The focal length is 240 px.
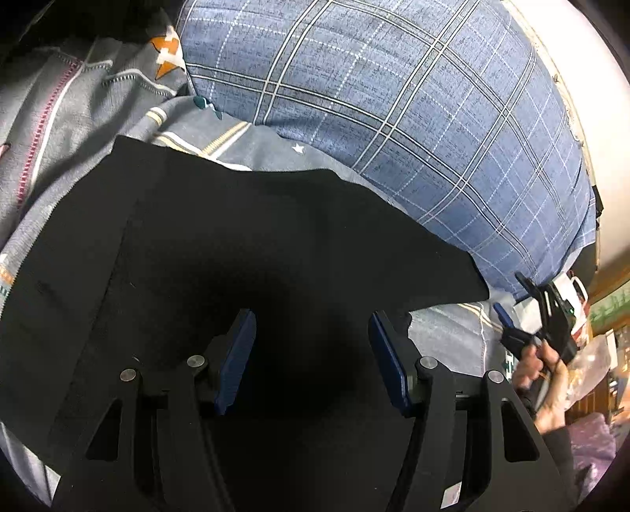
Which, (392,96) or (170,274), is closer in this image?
(170,274)

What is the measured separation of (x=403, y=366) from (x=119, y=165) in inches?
8.32

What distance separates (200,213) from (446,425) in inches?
6.44

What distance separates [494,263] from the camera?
42.3cm

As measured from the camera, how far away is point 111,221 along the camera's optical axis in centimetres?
11.2

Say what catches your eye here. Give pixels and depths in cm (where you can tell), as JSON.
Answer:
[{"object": "large blue plaid pillow", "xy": [394, 110], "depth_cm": 25.1}, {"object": "grey patterned bedsheet", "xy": [445, 335], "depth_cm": 23.7}, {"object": "black pants", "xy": [244, 252]}]

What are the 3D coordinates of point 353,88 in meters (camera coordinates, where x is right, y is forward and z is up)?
(0.050, 0.234, 0.201)

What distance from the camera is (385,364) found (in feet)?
0.298

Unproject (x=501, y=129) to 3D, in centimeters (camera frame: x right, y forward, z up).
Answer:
(29.4, 25.1, 20.0)

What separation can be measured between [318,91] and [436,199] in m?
0.239

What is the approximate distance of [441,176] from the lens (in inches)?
12.16

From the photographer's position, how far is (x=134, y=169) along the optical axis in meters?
0.133

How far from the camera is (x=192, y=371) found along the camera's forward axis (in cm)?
6.8

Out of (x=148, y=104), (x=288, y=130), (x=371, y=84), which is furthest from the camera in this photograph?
(x=288, y=130)

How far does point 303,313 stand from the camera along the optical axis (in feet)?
0.477

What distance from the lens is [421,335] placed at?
21.1 cm

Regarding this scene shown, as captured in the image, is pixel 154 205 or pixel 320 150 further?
pixel 320 150
